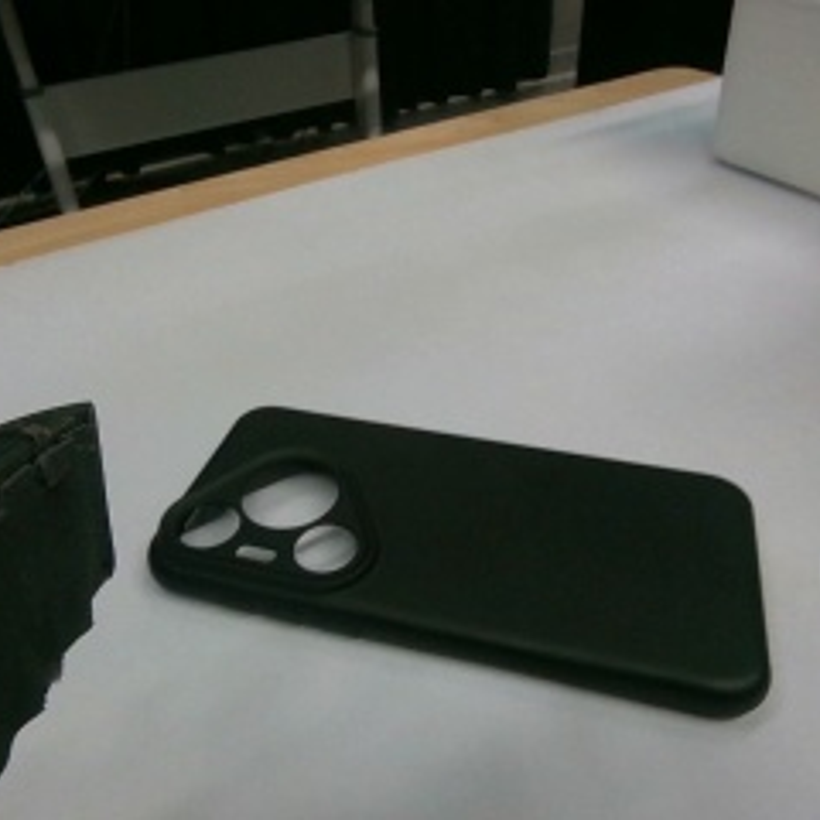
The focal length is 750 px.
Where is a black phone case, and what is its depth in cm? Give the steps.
Location: (558, 565)
Edge pixels: (195, 478), (761, 608)
Size in pixels = sqrt((761 - 195)^2 + (608 - 478)^2) = 581 px
Physical size ≈ 16.3 cm
Distance from the camera = focal length * physical size / size in pixels = 750 * 16.3 / 581 = 21.0 cm
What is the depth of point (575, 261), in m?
0.353
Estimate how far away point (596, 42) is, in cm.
146.3
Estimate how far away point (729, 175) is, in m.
0.429
